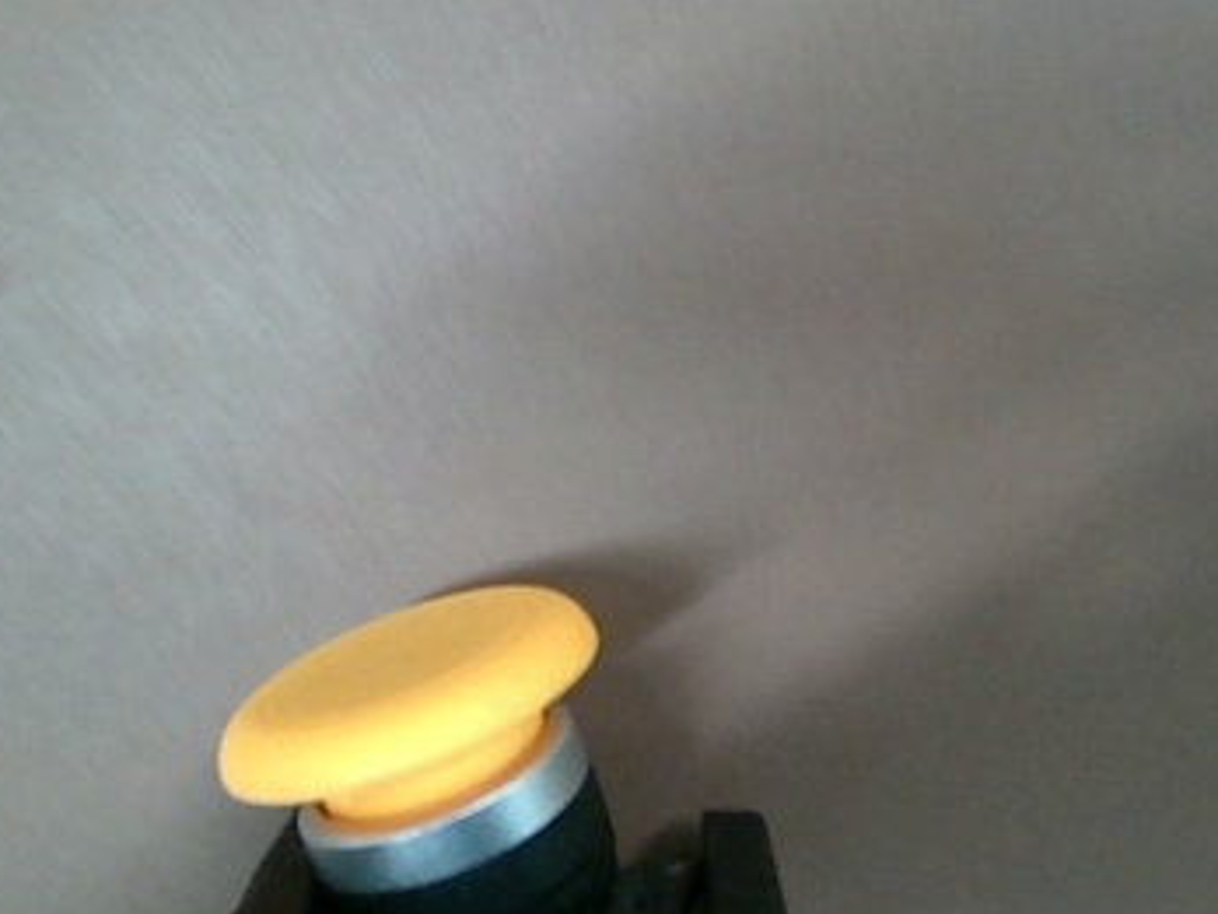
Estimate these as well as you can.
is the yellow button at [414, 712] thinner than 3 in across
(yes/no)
Yes.
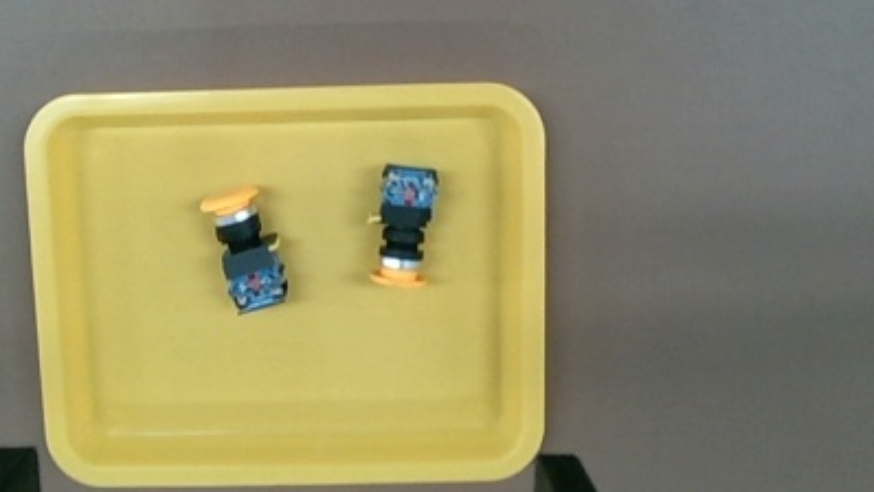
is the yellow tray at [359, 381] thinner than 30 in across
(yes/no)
Yes.
